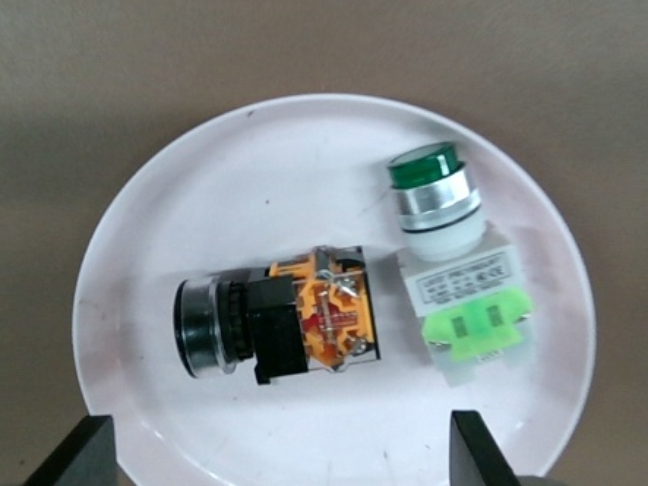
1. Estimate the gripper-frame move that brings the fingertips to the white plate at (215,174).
28 millimetres left, 72 millimetres up, 44 millimetres forward.
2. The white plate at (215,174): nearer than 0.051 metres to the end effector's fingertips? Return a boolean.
False
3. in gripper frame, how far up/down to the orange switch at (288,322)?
24 millimetres up.
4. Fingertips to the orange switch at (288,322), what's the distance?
About 34 millimetres.
